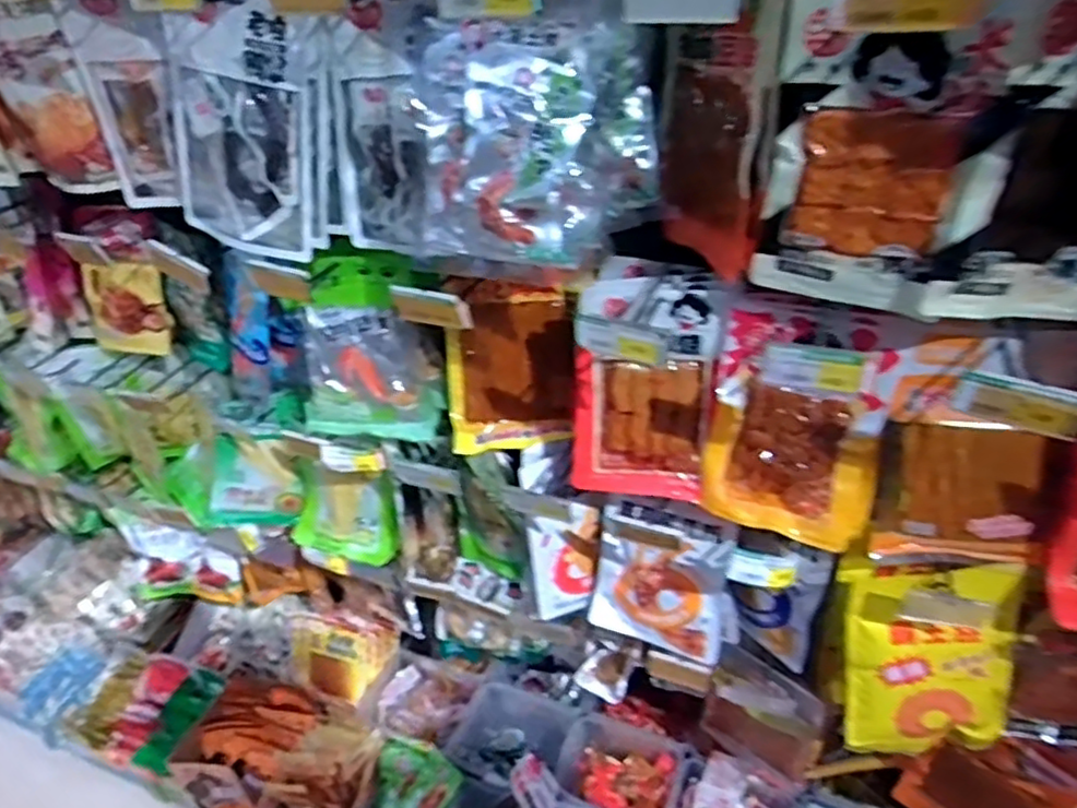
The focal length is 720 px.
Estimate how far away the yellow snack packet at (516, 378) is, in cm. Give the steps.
Opposite edges: (508, 282), (508, 449)
Actual size ≈ 22.9 cm
Size in pixels = 449 - 282 = 167 px
Distance = focal length · actual size / size in pixels = 720 · 22.9 / 167 = 98.7 cm
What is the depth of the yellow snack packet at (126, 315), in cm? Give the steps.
Opposite edges: (90, 316), (172, 316)
Actual size ≈ 13.1 cm
Size in pixels = 172 - 90 = 82 px
Distance = focal length · actual size / size in pixels = 720 · 13.1 / 82 = 115.0 cm
